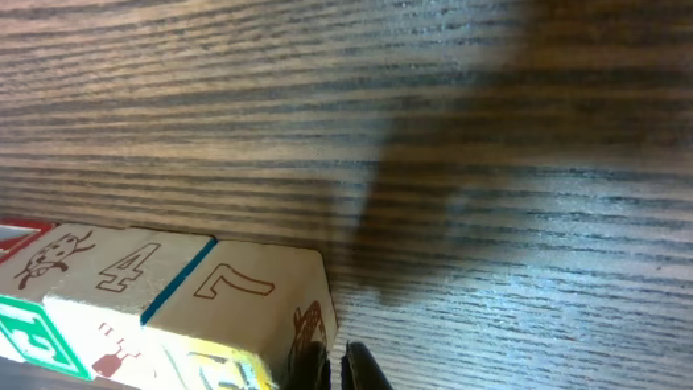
Measured from the camera, the spot at pixel 467,109 is 7 centimetres away.
Along the camera's viewing axis, the spot at pixel 293,24 is 7 centimetres out.
Between the spot at pixel 114,316 and the spot at pixel 574,124, the one lying at greater depth is the spot at pixel 114,316.
Along the camera's viewing axis, the spot at pixel 83,329 is 10 centimetres out.
The spot at pixel 346,150 and the spot at pixel 214,385 are 6 centimetres apart.
The distance from the spot at pixel 114,316 to the spot at pixel 467,109 is 8 centimetres.
The range from the camera to the spot at pixel 214,385 is 9 centimetres.
Measured from the camera, the spot at pixel 346,150 is 8 centimetres away.
